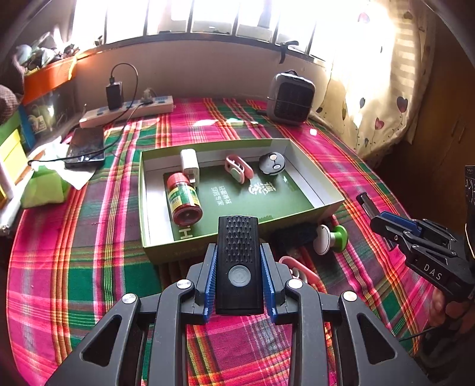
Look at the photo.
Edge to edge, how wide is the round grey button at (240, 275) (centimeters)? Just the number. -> 1.3
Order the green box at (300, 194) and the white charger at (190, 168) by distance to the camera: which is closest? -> white charger
